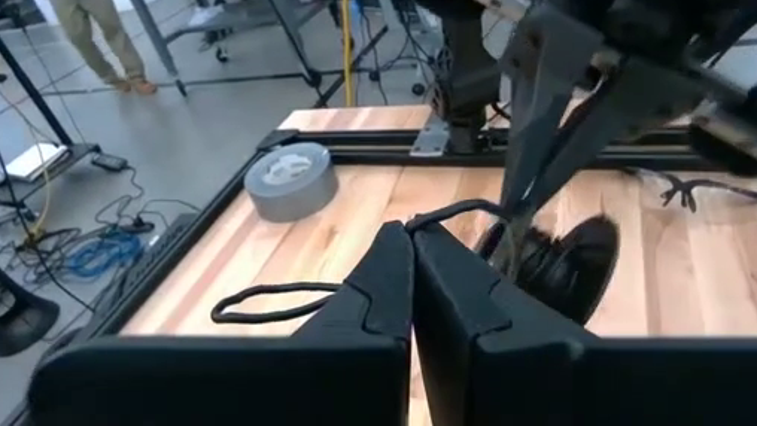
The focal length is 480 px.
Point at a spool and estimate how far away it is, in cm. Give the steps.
Position in the image: (289, 179)
Edges: (253, 202), (329, 164)
Size in the image = sqrt((329 - 253)**2 + (202 - 164)**2) = 85 px
Physical size ~ 12.4 cm
Distance = focal length * physical size / size in the image = 480 * 12.4 / 85 = 70.0 cm
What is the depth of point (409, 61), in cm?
285.9
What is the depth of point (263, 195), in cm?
69.4
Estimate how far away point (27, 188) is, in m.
2.578
